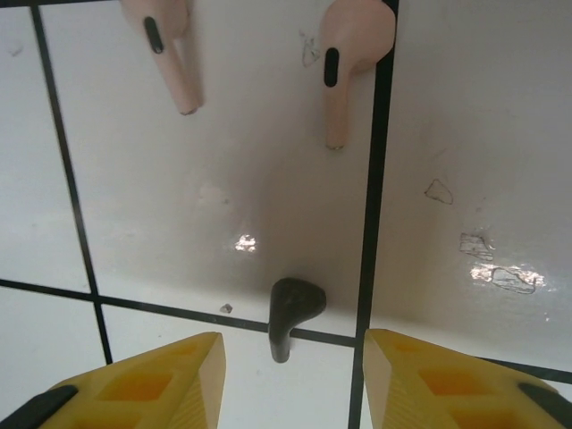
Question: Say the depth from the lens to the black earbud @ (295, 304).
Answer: Its depth is about 10.3 cm.

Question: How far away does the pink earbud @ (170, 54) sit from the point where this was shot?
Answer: The depth is 8.6 cm.

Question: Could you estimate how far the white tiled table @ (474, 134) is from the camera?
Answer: It's 8.3 cm away.

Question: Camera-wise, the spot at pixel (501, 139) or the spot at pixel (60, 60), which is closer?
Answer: The spot at pixel (501, 139).

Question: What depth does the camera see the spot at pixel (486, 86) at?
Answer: It's roughly 7.9 cm from the lens.

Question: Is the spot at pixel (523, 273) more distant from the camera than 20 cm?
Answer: no

